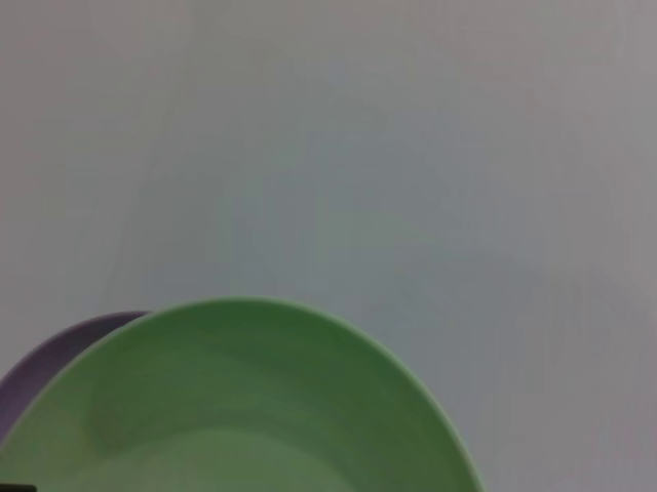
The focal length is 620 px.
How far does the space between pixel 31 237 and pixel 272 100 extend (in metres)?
0.271

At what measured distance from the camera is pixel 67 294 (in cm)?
59.9

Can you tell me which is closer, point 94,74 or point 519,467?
point 519,467

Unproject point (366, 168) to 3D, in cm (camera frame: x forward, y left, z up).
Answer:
(58.2, -3.0, 7.4)

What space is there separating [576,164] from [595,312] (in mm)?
130

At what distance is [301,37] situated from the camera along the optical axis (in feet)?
2.021

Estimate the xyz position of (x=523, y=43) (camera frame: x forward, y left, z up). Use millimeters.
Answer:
(577, -173, 188)

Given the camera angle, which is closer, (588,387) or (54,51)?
(588,387)

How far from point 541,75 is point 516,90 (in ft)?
0.083

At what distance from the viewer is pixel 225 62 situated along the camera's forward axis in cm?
62.4

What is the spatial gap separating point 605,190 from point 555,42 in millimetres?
145

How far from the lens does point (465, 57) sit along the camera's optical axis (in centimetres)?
58.5

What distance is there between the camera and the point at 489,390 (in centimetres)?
52.9

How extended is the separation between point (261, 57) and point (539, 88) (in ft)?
0.876

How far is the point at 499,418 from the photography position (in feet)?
1.711

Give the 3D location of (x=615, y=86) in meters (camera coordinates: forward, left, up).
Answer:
(0.553, -0.247, 0.142)

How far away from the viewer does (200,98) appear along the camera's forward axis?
0.622m

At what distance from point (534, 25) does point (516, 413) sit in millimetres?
350

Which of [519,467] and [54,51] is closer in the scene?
[519,467]

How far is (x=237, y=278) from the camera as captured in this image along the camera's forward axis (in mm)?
581

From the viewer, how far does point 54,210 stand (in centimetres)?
61.7
